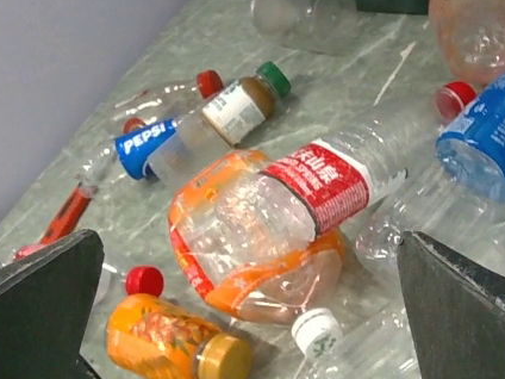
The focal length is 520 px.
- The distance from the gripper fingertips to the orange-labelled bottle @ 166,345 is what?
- Roughly 25.5 cm.
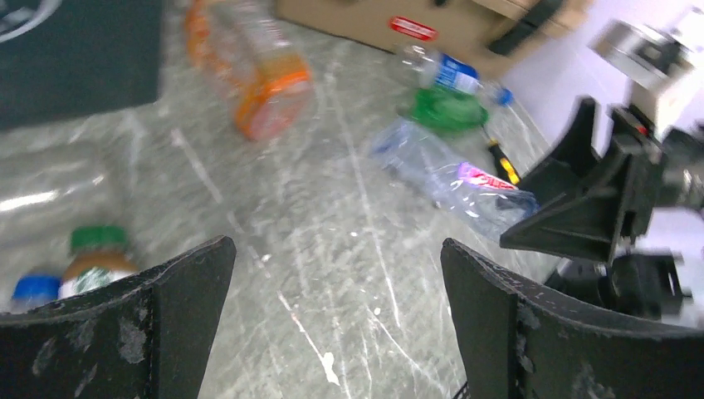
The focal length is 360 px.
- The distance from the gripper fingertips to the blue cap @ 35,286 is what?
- Roughly 27.5 cm.
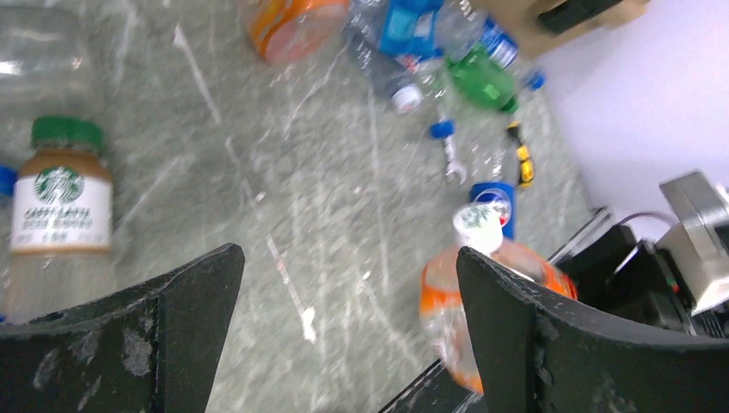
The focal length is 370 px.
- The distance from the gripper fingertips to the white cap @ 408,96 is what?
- Roughly 31.8 cm.
